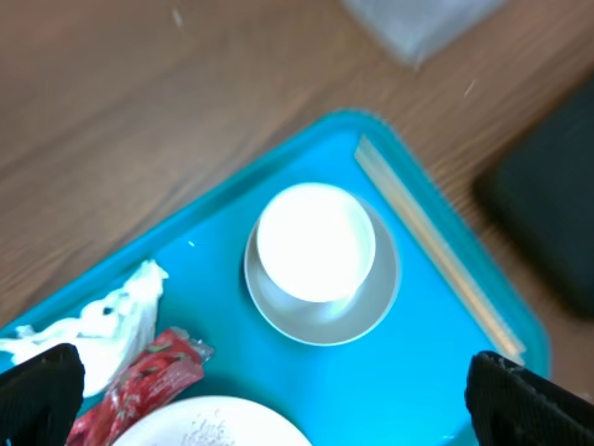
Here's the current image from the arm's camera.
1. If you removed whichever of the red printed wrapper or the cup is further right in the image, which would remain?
the red printed wrapper
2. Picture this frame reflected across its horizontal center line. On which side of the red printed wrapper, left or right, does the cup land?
right
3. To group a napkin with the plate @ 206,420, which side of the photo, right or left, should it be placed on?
left
